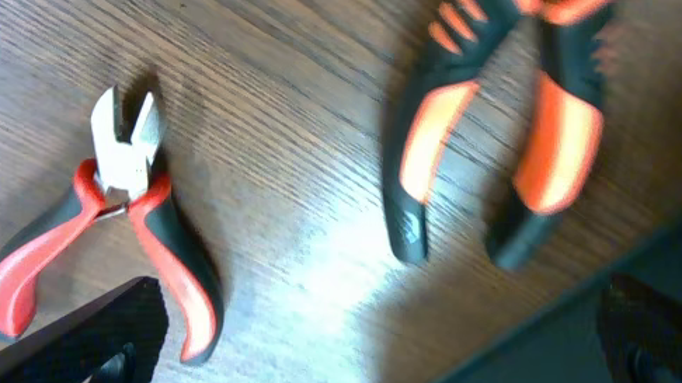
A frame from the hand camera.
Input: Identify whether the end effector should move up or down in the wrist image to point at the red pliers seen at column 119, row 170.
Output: up
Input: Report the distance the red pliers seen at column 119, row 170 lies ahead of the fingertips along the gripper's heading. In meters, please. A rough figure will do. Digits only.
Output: 0.03
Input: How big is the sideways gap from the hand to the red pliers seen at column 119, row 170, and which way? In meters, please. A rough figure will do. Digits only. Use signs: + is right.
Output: -0.07
